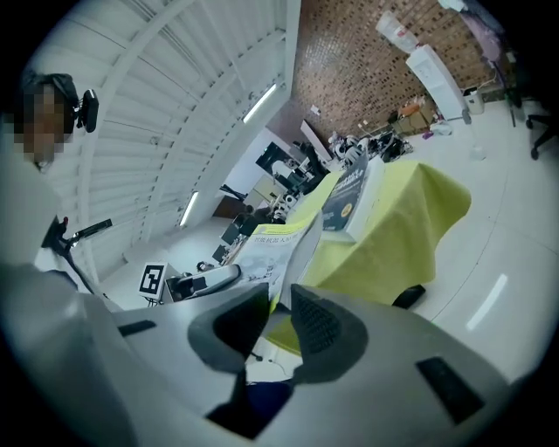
Q: What's the depth to the blue book @ (347,196)? Report lengths in feet.
A: 1.0
Q: Depth reading at the point at (342,205)? Report lengths in feet.
A: 1.0
Q: What depth would a depth sensor at the camera report for the point at (227,229)? Report lengths in feet.
A: 11.6
Q: The blue book @ (347,196) is how far from the point at (182,235)? Report lengths in feet.
A: 16.6
Q: What's the depth to the point at (159,254)? Report lengths in feet.
A: 9.3
Q: Report the point-to-point distance between the point at (227,229) and the point at (354,231). Report lengths in feet.
A: 12.0
